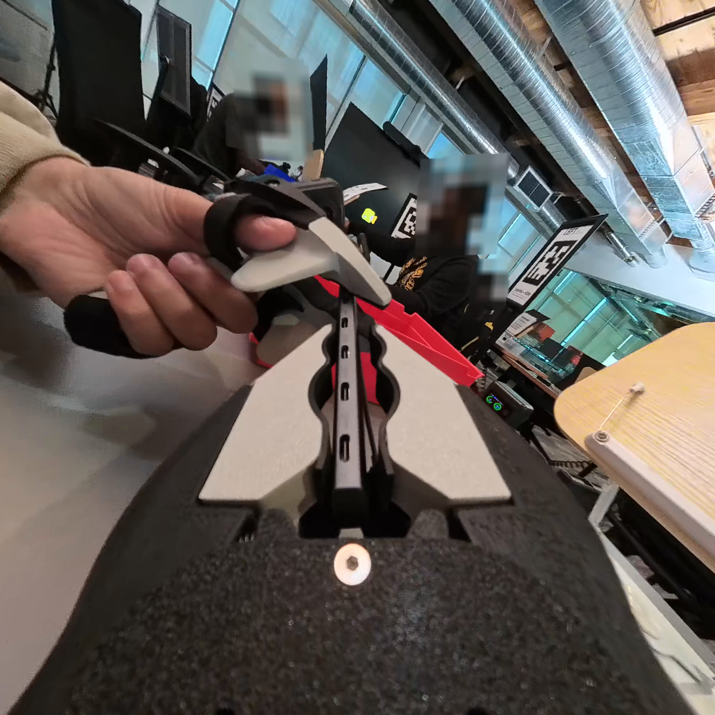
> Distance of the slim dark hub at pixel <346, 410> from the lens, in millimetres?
89 millimetres
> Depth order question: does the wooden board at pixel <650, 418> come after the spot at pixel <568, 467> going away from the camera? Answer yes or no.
no
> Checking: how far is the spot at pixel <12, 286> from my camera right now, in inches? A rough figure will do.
9 inches
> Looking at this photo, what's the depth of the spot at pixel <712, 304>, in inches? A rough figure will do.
152 inches
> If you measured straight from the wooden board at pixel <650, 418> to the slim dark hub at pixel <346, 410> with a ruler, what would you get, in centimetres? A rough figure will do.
38 centimetres
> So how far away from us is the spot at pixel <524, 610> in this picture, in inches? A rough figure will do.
2 inches
